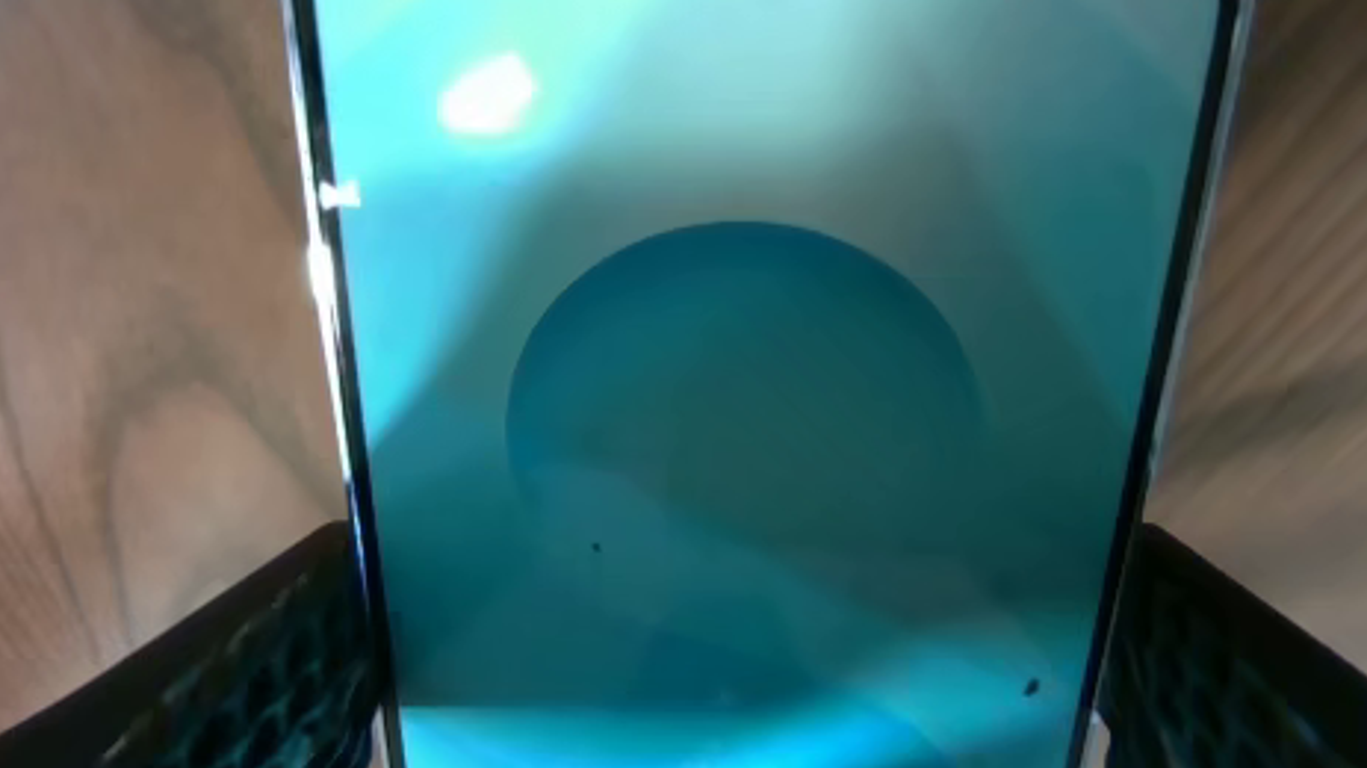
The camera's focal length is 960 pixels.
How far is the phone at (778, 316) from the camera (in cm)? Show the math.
Actual span: about 7.1 cm
Endpoints: (320, 316), (1182, 316)
Span in pixels = 1182 - 320 = 862 px
Distance from the camera = focal length * actual span / span in pixels = 960 * 7.1 / 862 = 7.9 cm
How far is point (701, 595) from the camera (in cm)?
8.8
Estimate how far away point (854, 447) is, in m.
0.082
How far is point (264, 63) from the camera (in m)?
0.170
